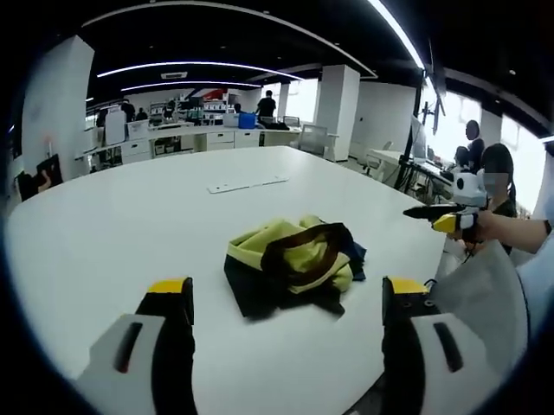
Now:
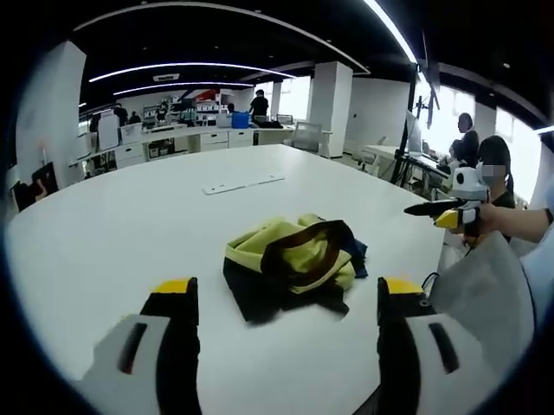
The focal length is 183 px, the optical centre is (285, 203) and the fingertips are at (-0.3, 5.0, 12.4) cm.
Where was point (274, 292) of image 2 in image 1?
[274, 291]
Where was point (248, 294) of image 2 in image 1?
[247, 292]
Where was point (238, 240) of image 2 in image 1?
[240, 239]
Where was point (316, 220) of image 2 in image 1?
[317, 222]
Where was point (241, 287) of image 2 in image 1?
[240, 285]
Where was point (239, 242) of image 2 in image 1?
[241, 240]
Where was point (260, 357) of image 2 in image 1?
[256, 354]
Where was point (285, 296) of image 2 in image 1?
[284, 296]
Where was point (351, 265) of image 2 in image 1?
[349, 268]
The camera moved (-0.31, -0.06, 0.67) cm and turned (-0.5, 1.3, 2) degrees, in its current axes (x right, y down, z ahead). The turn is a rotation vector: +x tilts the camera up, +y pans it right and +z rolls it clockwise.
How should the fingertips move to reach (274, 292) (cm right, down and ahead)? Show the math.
In image 1: (274, 291)
Lens distortion: small
Without the rotation = (274, 291) rotated by (0.5, -1.3, -2) degrees = (273, 290)
Disparity in y = 290 − 292 = -2 px, too small to triangulate
Depth by eye ≈ 22.3 cm
Right of the camera ≈ -1.4 cm
Down from the camera ≈ 11.9 cm
From the fingertips = (right, down, depth) − fingertips = (-1.4, 11.9, 22.3) − (-0.3, 5.0, 12.4) = (-1.1, 6.9, 9.9) cm
Would closing now pinch that exact spot? no
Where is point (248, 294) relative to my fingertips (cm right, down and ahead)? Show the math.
In image 1: (247, 292)
Lens distortion: small
Without the rotation = (247, 292) rotated by (0.5, -1.3, -2) degrees = (246, 292)
Disparity in x = 246 − 248 = -2 px, too small to triangulate
Depth by eye ≈ 21.6 cm
Right of the camera ≈ -5.0 cm
Down from the camera ≈ 12.1 cm
From the fingertips = (right, down, depth) − fingertips = (-5.0, 12.1, 21.6) − (-0.3, 5.0, 12.4) = (-4.7, 7.1, 9.2) cm
Would closing now pinch that exact spot? no
